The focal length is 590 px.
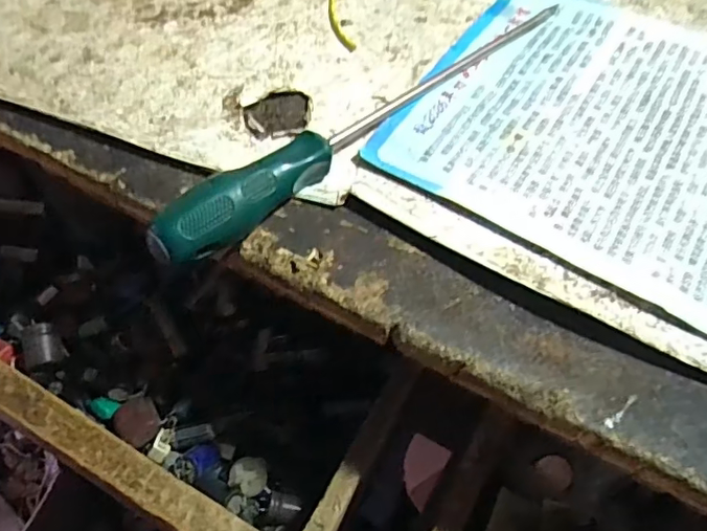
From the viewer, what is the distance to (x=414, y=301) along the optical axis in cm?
26.1

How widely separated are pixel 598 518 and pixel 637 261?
16.2cm

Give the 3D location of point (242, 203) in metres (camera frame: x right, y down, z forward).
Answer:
(-0.049, -0.027, 0.252)

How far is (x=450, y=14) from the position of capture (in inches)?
14.72

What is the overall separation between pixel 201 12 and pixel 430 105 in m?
0.16

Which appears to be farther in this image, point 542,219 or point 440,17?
point 440,17

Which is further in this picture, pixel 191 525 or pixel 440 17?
pixel 440 17

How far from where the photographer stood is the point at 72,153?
292 mm

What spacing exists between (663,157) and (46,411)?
34.4 cm

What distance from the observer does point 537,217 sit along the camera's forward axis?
0.934 ft

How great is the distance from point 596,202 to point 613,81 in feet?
0.31

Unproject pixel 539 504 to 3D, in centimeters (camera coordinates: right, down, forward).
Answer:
(11.0, 14.3, 35.9)

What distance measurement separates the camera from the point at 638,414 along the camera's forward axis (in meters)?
0.24

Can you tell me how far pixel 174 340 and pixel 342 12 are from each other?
230 mm

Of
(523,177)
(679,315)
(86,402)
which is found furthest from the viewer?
(86,402)

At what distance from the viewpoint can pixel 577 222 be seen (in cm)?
28.6

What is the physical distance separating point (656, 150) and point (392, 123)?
0.451ft

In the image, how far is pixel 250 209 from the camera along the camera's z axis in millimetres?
256

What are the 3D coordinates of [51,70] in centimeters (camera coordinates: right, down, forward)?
(-17.1, -11.0, 31.9)

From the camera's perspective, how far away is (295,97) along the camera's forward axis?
32.3 centimetres

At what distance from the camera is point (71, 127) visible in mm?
300

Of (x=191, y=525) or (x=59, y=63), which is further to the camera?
(x=59, y=63)

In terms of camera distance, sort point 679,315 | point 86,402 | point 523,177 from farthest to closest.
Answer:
point 86,402 → point 523,177 → point 679,315
